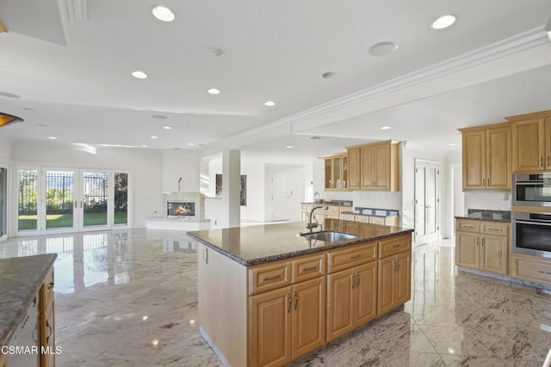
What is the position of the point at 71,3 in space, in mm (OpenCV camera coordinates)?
(-1251, -1111, 1704)

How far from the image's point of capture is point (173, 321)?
282 centimetres

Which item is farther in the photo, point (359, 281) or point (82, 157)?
point (82, 157)

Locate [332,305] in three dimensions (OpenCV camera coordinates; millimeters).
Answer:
(474, 1012, 2295)

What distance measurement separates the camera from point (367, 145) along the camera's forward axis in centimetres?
630

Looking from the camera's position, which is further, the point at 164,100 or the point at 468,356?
the point at 164,100

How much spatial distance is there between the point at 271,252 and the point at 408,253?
1.86m

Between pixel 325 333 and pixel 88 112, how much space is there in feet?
15.0

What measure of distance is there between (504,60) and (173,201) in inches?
346

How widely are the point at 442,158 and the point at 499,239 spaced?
3.45m

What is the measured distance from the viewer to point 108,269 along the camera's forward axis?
14.8 feet

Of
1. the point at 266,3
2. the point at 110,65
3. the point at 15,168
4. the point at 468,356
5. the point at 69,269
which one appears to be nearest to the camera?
the point at 266,3

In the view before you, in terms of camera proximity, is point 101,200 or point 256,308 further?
point 101,200

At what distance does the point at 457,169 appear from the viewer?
7.32 metres

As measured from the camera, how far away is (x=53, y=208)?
7.82 meters

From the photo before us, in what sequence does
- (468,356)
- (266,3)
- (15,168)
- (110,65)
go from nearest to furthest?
1. (266,3)
2. (468,356)
3. (110,65)
4. (15,168)

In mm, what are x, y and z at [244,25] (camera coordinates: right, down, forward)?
(-228, -1152, 2016)

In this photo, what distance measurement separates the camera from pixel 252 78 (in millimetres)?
2996

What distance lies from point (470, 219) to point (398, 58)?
10.8ft

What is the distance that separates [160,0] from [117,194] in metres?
8.20

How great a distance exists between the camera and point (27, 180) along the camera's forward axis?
24.7 feet

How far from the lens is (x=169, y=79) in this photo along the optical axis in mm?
3061

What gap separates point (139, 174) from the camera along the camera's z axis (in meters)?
8.85
